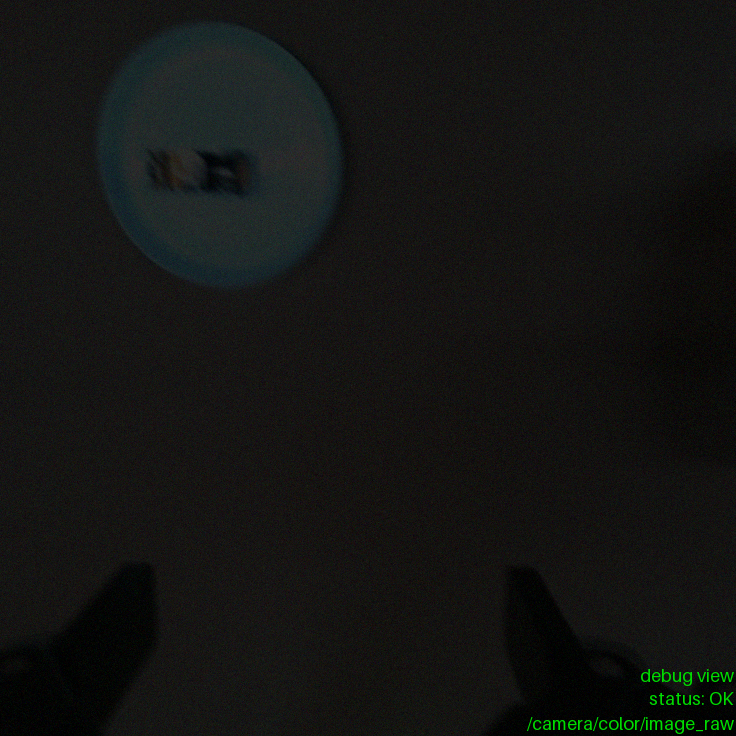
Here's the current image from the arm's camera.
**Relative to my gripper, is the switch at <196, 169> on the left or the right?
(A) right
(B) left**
(B) left

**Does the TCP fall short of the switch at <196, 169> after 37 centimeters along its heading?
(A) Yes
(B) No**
(B) No

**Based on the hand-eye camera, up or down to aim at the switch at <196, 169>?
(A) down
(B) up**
(B) up

